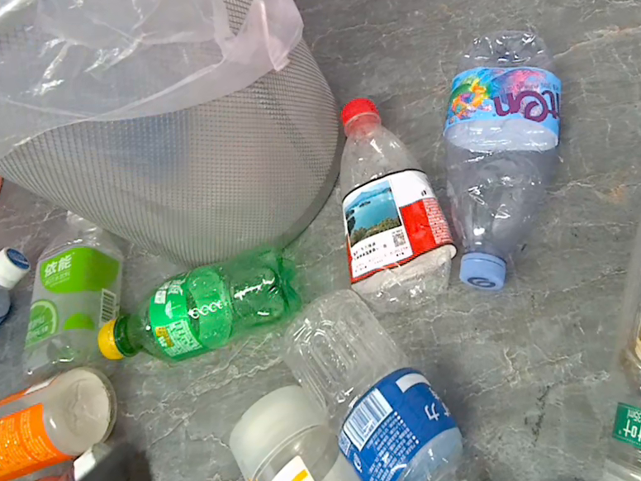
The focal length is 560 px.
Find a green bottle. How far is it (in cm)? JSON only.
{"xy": [205, 306], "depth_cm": 40.5}
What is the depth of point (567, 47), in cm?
49.5
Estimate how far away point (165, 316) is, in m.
0.411
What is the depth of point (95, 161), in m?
0.332
